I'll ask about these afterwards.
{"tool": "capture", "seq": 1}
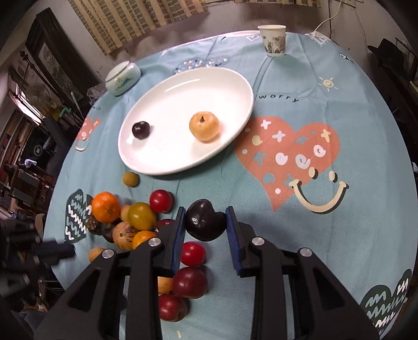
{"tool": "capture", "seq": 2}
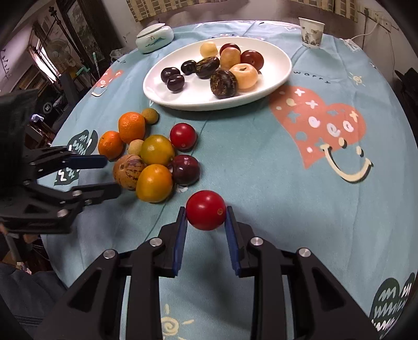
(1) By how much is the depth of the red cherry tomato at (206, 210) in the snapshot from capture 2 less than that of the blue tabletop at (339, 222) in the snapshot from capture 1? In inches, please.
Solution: 1.1 inches
